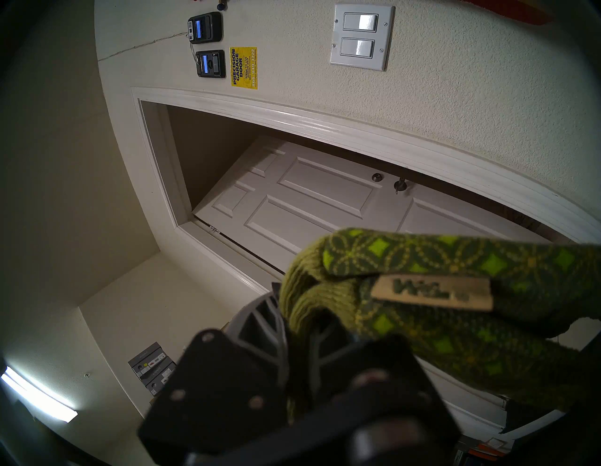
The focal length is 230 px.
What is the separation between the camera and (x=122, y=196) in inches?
62.82

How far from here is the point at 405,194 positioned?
1.24 m

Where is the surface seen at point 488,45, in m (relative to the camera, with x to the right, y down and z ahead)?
(0.290, -0.286, 0.254)

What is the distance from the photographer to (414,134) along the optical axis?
0.41 m

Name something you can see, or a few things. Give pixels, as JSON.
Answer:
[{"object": "olive-green patterned gloves", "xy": [455, 293]}]

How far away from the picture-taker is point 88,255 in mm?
1552

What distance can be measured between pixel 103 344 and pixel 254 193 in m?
1.63

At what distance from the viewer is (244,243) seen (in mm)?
1308

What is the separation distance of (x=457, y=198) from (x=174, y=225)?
1740 mm

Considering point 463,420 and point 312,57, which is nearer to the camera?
point 312,57

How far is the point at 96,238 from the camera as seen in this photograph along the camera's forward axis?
1.56 m

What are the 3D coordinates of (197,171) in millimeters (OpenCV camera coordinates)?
(-667, -396, 1461)

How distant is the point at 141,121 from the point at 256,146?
2.605ft

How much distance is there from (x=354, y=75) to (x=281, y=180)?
1070 mm

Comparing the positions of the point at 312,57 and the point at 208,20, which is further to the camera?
the point at 208,20

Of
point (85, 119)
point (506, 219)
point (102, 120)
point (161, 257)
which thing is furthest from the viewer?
point (161, 257)

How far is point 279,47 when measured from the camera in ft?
1.52

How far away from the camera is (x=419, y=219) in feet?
3.79
